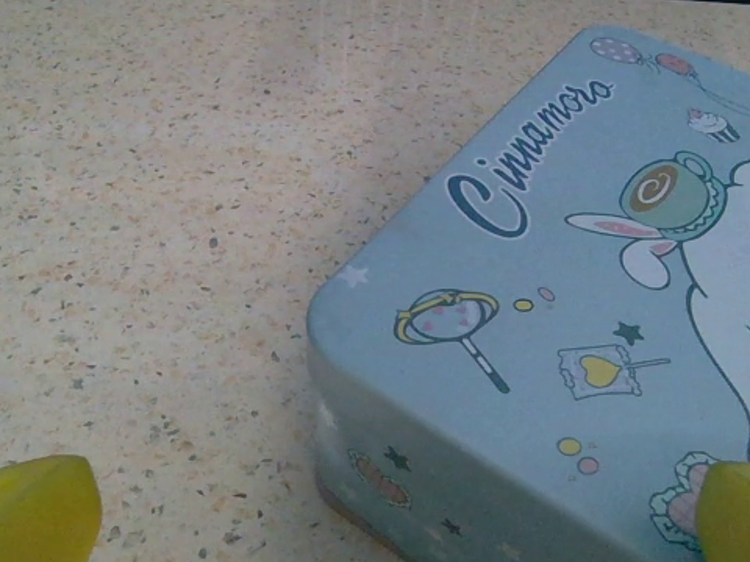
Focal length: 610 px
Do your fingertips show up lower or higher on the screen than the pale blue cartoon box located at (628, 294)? lower
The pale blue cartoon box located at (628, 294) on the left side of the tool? no
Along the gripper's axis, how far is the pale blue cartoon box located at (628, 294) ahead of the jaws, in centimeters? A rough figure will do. 5cm
